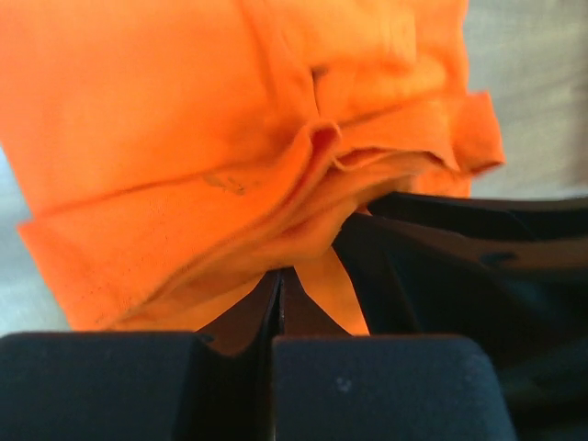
> Report the depth value at pixel (298, 303).
~0.098 m
> Report the depth value at pixel (349, 232).
~0.142 m
> Report the depth value at pixel (150, 127).
~0.136 m
> Report the depth value at pixel (552, 378).
~0.078 m
